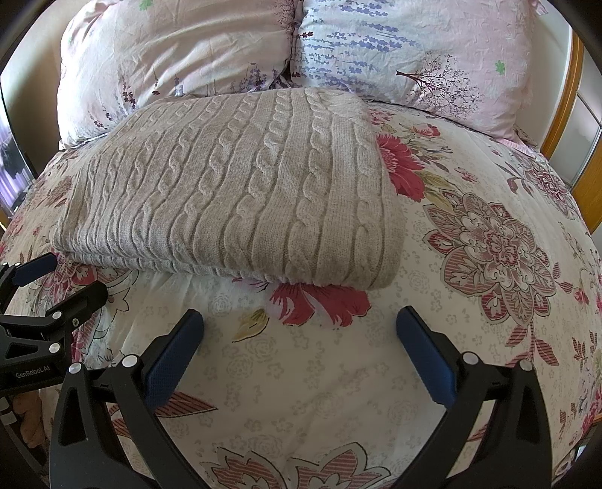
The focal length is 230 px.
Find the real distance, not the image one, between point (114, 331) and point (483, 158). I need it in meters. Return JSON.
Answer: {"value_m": 0.398}
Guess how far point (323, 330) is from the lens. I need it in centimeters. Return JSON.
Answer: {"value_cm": 10.2}
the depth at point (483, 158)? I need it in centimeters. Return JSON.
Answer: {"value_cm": 21.3}
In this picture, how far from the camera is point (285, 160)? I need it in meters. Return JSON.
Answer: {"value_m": 0.119}
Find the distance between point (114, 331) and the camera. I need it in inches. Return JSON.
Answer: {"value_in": 3.7}
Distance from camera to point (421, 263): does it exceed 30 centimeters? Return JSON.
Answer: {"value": false}
